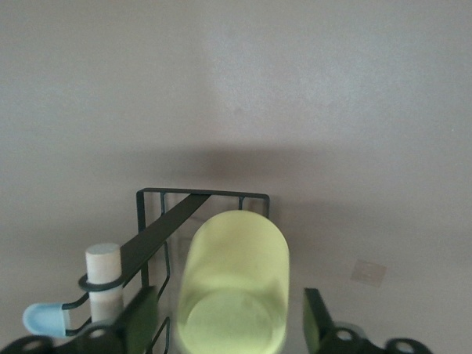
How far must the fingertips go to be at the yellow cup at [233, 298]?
9mm

